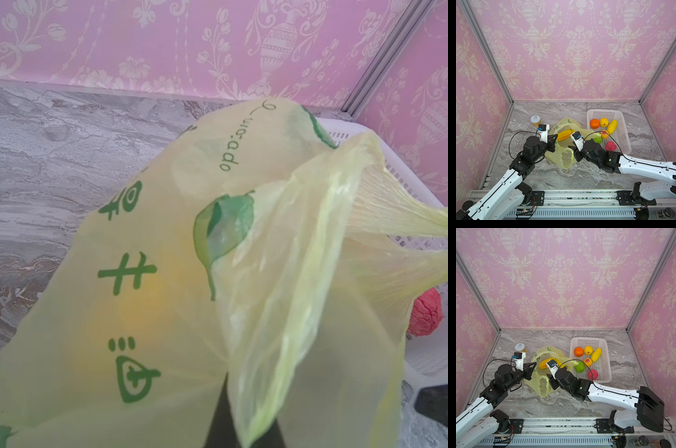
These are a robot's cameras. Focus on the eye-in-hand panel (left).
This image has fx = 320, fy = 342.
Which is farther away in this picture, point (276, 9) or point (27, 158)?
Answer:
point (276, 9)
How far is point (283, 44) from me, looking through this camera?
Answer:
625 millimetres
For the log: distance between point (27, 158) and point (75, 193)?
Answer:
72 millimetres
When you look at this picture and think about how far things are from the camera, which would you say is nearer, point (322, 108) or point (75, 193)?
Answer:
point (75, 193)
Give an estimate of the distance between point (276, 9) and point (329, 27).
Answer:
149 millimetres
